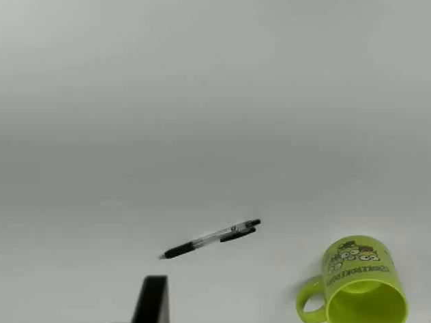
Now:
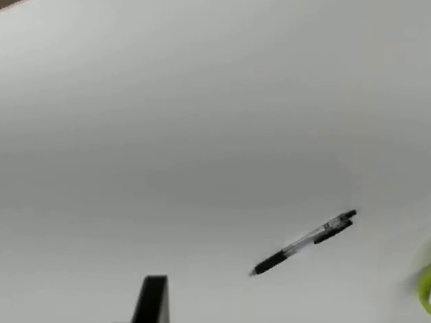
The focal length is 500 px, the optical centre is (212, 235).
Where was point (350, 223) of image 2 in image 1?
[253, 230]
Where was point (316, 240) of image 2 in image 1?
[222, 239]
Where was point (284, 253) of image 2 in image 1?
[193, 245]
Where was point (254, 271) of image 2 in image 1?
[164, 255]
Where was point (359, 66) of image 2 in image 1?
[282, 99]
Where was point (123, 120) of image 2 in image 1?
[68, 96]
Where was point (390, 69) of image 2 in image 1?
[307, 108]
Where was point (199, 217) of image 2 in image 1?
[122, 198]
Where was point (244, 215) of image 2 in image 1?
[163, 204]
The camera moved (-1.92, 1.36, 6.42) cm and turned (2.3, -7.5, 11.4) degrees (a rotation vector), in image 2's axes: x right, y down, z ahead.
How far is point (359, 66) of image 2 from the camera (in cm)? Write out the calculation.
Same point in image 1: (282, 99)
Lens distortion: small
With the camera's turn undone = (282, 99) rotated by (-2.3, 7.5, -11.4) degrees = (322, 100)
Disparity in x = 322 - 359 = -37 px
Pixels from centre = 322 - 212 = 110 px
Depth = (focal length * move right - pixels from centre * move ahead) / disparity = (500 * (-1.92) - 110 * 6.42) / (-37) = (-960 - 706.2) / (-37) = -1666.2 / (-37) = 45.0 cm
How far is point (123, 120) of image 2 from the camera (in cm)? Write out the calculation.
Same point in image 1: (68, 96)
Lens distortion: small
With the camera's turn undone = (68, 96) rotated by (-2.3, 7.5, -11.4) degrees = (116, 145)
Disparity in y = 145 - 120 = 25 px
Pixels from centre = 145 - 235 = -90 px
Depth = (focal length * move down - pixels from centre * move ahead) / disparity = (500 * 1.36 - (-90) * 6.42) / 25 = (680 - (-577.8)) / 25 = 1257.8 / 25 = 50.3 cm
